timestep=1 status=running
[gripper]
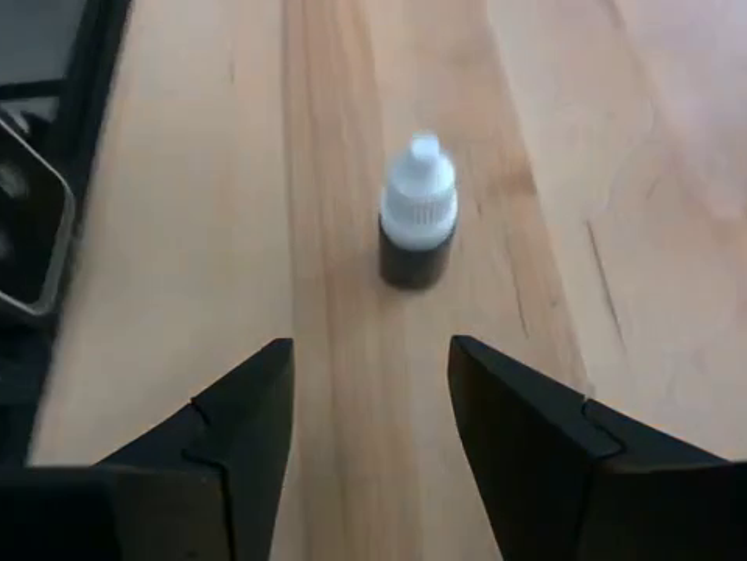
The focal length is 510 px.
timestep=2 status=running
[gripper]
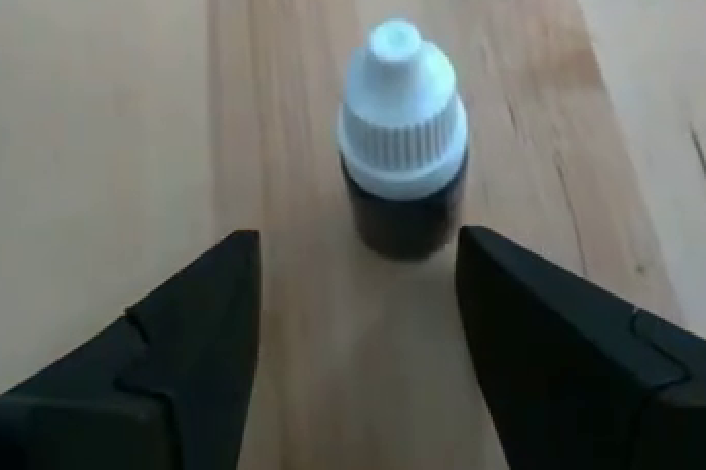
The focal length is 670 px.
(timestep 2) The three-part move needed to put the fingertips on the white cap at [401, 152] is 0.001 metres to the right, 0.026 metres up and 0.018 metres back.
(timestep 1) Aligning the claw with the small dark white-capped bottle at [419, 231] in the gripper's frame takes 0.008 metres to the right and 0.026 metres up.
